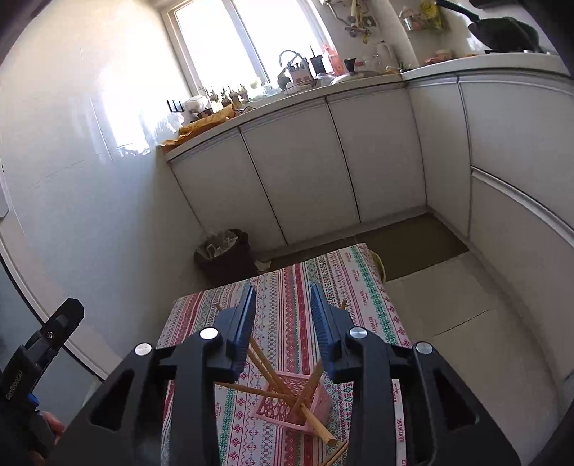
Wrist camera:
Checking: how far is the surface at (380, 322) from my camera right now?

Estimated at 375 mm.

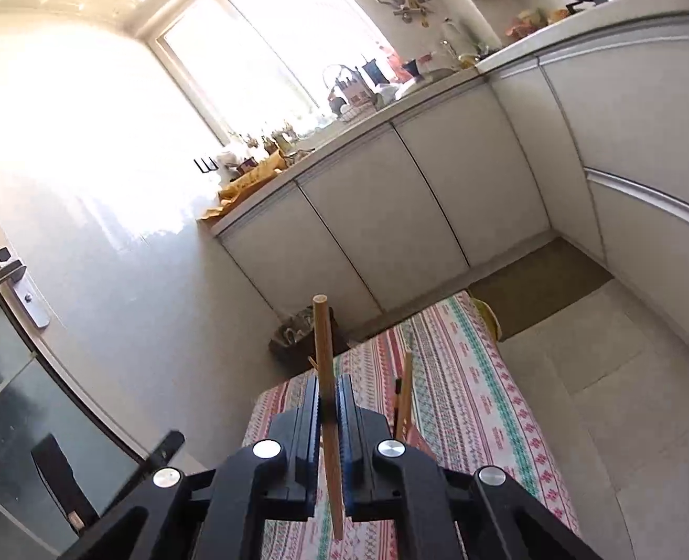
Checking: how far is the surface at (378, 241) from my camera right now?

Estimated at 1223 mm.

